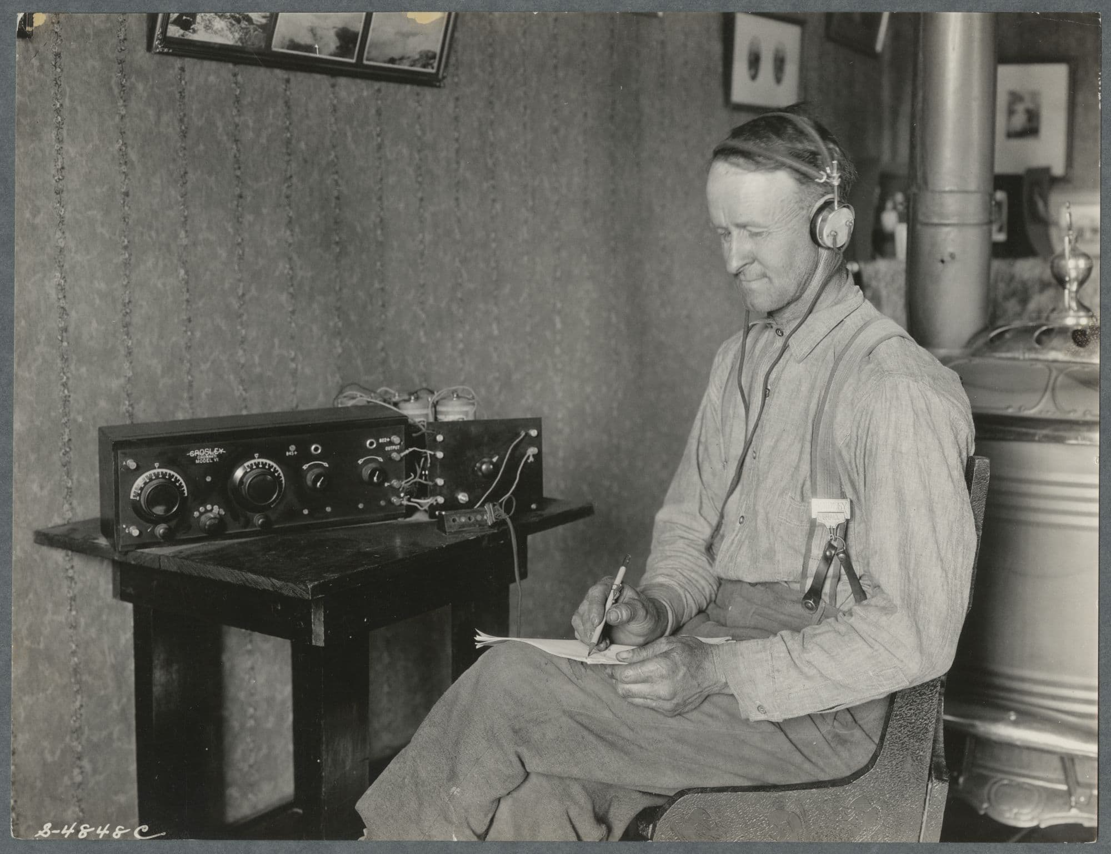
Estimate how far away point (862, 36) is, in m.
4.54
